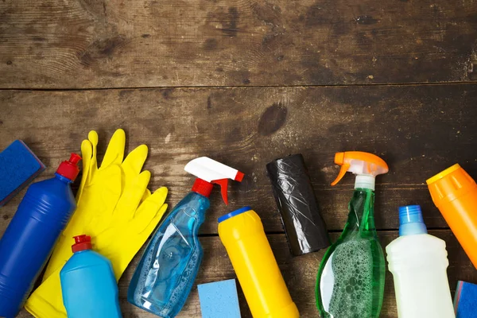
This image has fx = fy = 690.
Determine whether the roll of black garbage bag at (297, 205) is positioned at a distance of less than 50 centimetres from the camera. (yes/no) No.
Determine whether the orange spray trigger at (360, 167) is positioned at a distance of less than 47 centimetres from the camera. (yes/no) No.
Determine whether the blue bottle cap at (234, 213) is positioned at a distance of less than 40 centimetres from the camera. (yes/no) No.
Determine whether pixel (234, 242) is positioned at a distance of less than 40 centimetres from the camera. (yes/no) No.
Determine whether the bottle nozzle at (211, 176) is positioned at a distance of less than 170 centimetres from the camera. (yes/no) Yes.
